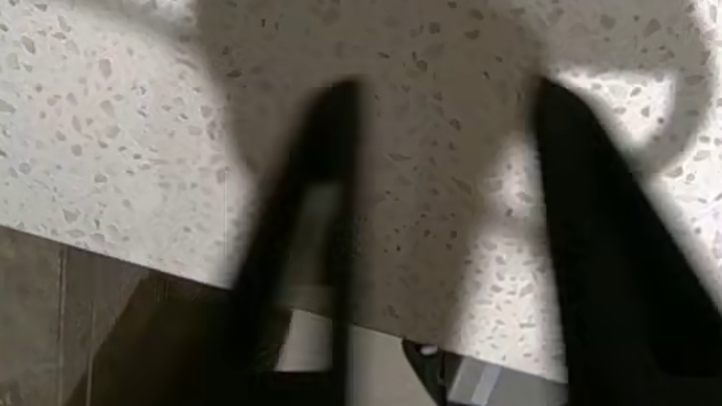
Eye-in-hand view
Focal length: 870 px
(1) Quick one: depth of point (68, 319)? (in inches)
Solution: 26.9 in
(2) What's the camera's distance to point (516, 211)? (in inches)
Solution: 9.4 in
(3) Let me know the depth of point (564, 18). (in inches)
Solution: 8.1 in
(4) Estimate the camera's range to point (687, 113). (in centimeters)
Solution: 21.4 cm
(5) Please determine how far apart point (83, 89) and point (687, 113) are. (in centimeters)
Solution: 16.0 cm
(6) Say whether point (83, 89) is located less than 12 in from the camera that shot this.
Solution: yep
